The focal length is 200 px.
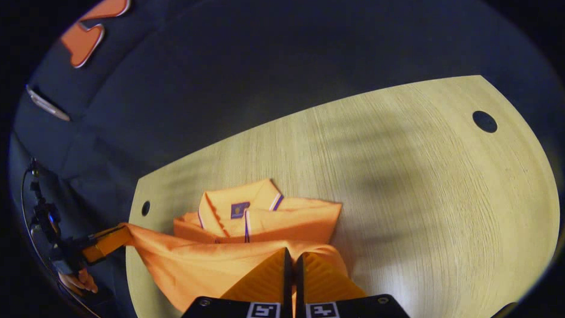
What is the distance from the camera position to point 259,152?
13.68 inches

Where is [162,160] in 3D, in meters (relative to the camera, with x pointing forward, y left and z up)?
(0.479, 0.347, 0.001)

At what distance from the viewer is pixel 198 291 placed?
183 mm

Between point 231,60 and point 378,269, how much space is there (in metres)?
0.360

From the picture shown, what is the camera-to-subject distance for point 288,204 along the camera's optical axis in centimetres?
25.5

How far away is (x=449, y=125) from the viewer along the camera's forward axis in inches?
8.28

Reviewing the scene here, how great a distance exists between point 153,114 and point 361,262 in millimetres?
441

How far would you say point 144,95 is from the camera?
0.850 ft

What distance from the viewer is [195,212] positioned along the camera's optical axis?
32.9 cm

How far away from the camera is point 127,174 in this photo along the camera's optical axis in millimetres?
522

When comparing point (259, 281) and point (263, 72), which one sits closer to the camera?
point (259, 281)

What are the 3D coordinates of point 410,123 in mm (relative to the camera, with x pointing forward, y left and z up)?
(245, -197, 66)

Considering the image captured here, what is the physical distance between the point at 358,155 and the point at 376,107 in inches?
4.51

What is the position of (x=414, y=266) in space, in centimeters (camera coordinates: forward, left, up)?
(14.5, -14.9, -13.5)

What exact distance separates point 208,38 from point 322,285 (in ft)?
1.009

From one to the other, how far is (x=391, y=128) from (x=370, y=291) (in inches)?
10.15

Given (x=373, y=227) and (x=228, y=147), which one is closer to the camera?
(x=373, y=227)

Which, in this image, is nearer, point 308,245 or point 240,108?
point 308,245

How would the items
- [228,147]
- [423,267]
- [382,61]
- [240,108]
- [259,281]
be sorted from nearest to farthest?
[259,281], [423,267], [382,61], [240,108], [228,147]

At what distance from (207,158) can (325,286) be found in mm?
390

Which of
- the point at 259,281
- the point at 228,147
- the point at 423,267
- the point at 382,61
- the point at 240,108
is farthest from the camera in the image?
the point at 228,147

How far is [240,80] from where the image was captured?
0.898 feet

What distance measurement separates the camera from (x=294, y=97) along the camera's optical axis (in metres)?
0.323
